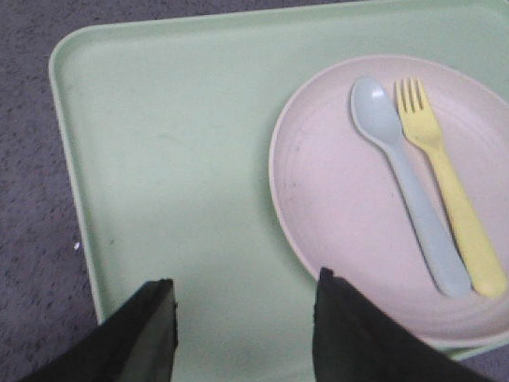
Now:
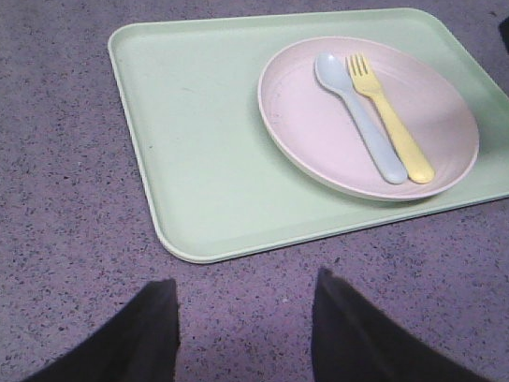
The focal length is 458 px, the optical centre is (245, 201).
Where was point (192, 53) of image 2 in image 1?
[176, 72]
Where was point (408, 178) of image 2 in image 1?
[471, 289]
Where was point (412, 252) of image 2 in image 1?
out of view
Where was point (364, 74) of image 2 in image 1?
[418, 110]
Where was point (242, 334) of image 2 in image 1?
out of view
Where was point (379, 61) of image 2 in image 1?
[440, 91]
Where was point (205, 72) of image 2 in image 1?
[194, 106]
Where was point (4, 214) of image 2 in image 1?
out of view
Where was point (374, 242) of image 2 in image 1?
out of view
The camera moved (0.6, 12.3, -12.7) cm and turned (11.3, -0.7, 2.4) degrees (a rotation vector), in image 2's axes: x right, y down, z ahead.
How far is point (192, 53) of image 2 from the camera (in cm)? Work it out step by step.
Match in image 1: (176, 72)
Lens distortion: small
Corrected for the turn = (176, 72) rotated by (-11.3, 0.7, -2.4) degrees = (181, 168)
Disparity in y = 168 - 53 = 115 px
Pixels from centre = 168 - 201 = -33 px
Depth = (focal length × move down - pixels from centre × move ahead) / disparity = (458 × 12.3 - (-33) × (-12.7)) / 115 = (5633.4 - 419.1) / 115 = 5214.3 / 115 = 45.3 cm
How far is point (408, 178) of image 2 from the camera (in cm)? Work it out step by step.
Match in image 1: (471, 289)
Lens distortion: small
Corrected for the turn = (471, 289) rotated by (-11.3, 0.7, -2.4) degrees = (497, 378)
Disparity in y = 378 - 178 = 200 px
Pixels from centre = 378 - 201 = 177 px
Depth = (focal length × move down - pixels from centre × move ahead) / disparity = (458 × 12.3 - 177 × (-12.7)) / 200 = (5633.4 - (-2247.9)) / 200 = 7881.3 / 200 = 39.4 cm
